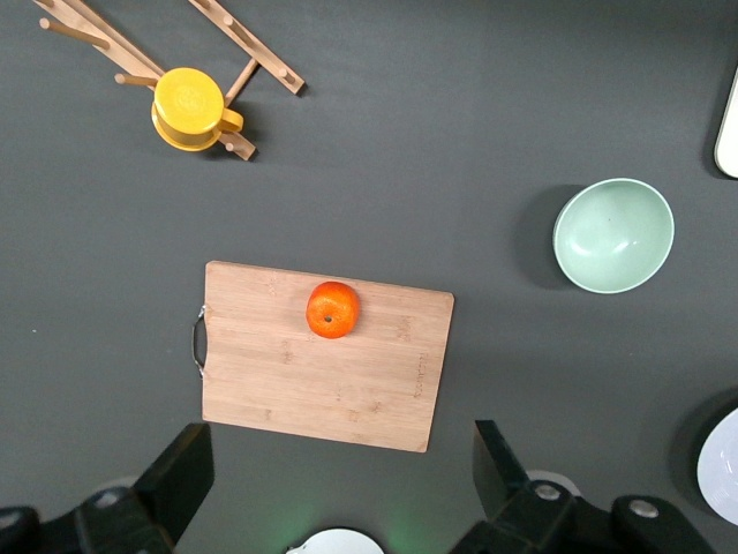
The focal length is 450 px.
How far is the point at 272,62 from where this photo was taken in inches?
20.26

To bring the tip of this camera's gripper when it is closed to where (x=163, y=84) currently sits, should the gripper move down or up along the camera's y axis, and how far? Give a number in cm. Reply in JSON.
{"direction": "up", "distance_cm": 26.0}

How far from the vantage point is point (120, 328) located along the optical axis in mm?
637

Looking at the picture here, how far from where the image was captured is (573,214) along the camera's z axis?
1.807ft

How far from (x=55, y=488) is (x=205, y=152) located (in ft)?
1.96

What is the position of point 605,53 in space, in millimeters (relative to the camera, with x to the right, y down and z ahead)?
(272, -266, 515)

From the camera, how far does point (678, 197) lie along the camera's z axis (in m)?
0.55

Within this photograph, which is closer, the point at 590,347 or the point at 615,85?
the point at 615,85

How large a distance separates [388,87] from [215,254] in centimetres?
31.1

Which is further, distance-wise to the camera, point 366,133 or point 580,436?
point 580,436

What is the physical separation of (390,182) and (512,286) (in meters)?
0.21

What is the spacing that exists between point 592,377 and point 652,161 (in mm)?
292

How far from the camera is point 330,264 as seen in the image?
597 mm

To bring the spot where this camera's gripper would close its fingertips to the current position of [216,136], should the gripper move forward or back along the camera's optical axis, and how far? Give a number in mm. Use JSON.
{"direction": "forward", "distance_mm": 347}

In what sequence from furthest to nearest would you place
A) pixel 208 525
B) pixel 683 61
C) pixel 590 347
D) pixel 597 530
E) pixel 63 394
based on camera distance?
pixel 208 525
pixel 63 394
pixel 590 347
pixel 683 61
pixel 597 530

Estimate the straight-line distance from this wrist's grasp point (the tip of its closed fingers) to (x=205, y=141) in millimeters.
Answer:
447

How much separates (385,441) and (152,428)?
0.35 meters

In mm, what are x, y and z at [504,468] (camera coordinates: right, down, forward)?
(35, 50, 118)

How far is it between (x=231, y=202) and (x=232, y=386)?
259mm

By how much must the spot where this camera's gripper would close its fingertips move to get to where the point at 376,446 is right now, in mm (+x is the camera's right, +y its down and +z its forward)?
(16, 176, 483)

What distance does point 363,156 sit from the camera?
0.56 m

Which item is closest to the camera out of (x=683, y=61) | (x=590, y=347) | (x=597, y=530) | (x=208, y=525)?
(x=597, y=530)

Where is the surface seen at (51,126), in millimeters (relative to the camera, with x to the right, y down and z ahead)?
(-415, -201, 572)

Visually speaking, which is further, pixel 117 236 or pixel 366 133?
pixel 117 236

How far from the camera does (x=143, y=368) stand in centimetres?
65.1

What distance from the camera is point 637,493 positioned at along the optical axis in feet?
2.14

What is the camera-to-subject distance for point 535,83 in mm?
528
